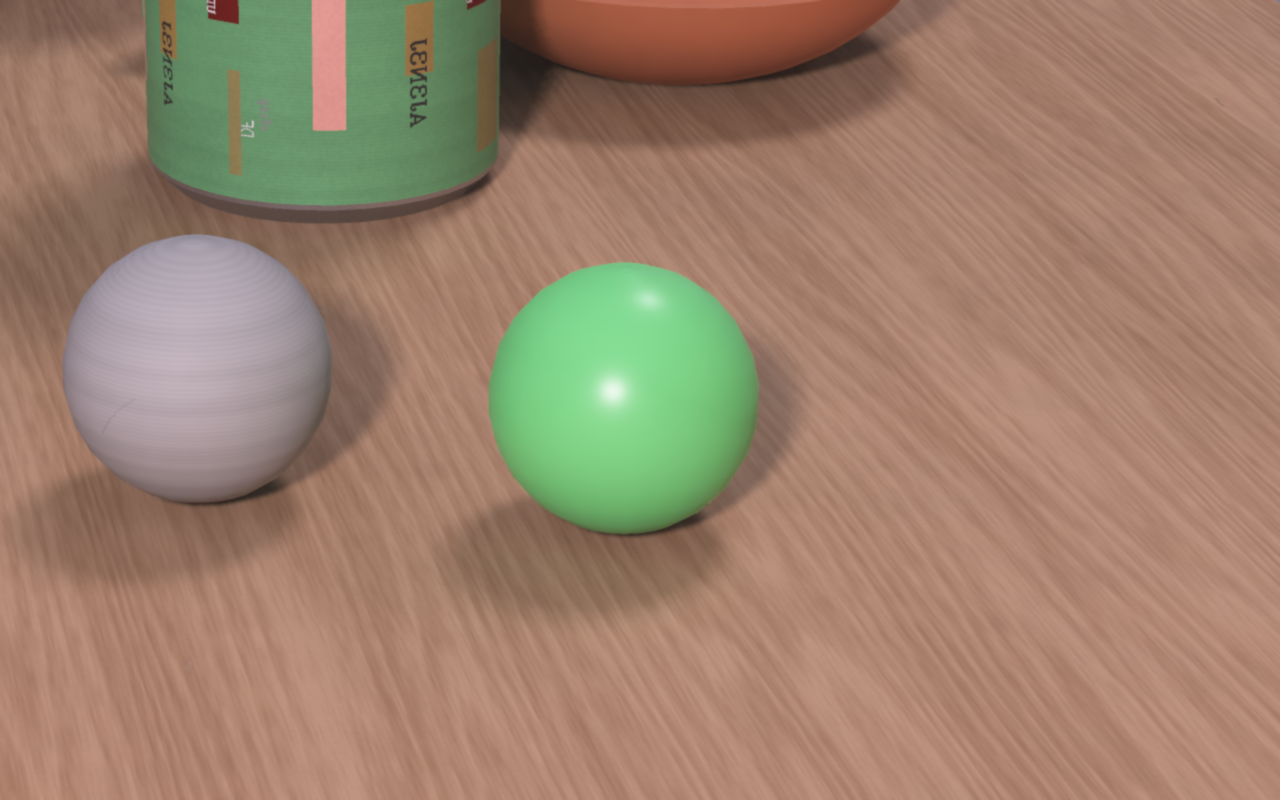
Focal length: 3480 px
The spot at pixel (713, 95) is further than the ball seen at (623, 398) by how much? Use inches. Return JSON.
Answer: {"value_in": 8.7}
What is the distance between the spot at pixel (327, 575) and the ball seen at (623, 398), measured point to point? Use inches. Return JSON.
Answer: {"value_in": 2.0}
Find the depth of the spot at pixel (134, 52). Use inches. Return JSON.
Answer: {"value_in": 28.7}
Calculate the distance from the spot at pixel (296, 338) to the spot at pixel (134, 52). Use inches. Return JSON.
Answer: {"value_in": 9.3}
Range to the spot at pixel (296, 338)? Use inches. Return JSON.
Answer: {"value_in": 19.9}
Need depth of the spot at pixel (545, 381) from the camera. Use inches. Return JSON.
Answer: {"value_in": 19.5}
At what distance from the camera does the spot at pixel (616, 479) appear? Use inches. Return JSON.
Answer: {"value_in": 19.5}
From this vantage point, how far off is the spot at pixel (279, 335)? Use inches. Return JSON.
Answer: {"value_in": 19.8}
